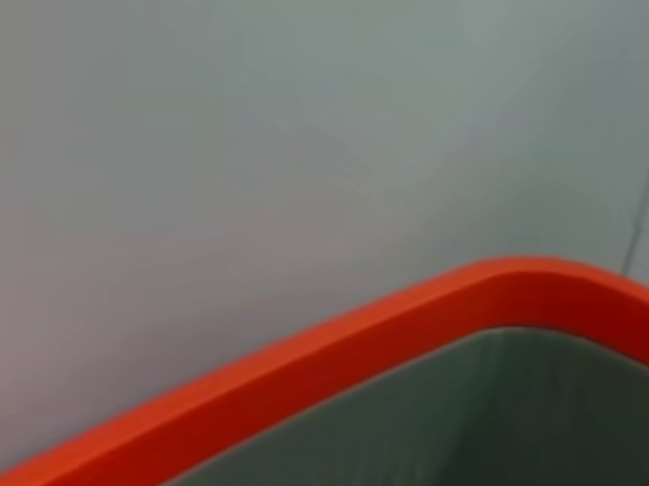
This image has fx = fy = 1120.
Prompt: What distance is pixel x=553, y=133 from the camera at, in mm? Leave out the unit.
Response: 443

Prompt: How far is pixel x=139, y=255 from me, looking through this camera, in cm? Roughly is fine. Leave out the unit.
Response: 31

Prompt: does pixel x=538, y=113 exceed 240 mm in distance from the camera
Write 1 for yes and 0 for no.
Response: 1

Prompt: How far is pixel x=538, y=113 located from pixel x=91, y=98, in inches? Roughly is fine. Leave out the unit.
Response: 8

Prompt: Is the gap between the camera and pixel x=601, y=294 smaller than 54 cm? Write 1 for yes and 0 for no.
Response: 1

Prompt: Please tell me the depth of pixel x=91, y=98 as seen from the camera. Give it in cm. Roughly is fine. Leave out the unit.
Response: 27

